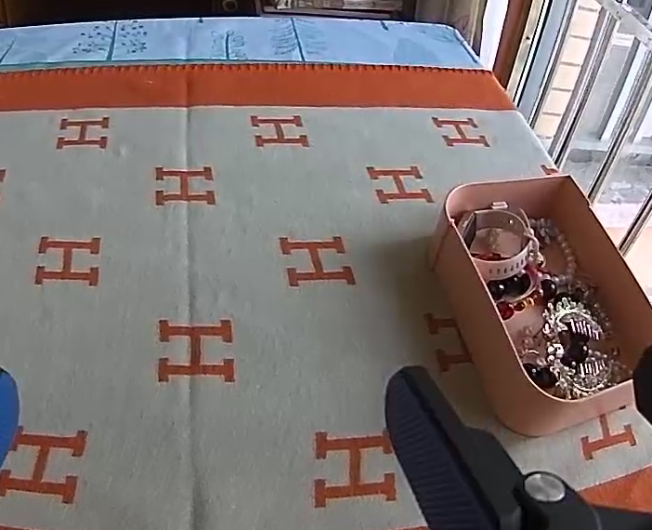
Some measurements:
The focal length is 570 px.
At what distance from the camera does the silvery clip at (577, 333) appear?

The silvery clip at (577, 333) sits about 358 mm away.

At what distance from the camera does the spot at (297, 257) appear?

The spot at (297, 257) sits about 401 mm away.

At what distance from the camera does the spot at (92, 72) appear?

The spot at (92, 72) sits about 524 mm away.

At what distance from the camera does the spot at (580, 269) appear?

The spot at (580, 269) sits about 422 mm away.

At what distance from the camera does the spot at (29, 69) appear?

The spot at (29, 69) sits about 517 mm away.

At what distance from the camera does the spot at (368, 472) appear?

The spot at (368, 472) sits about 306 mm away.

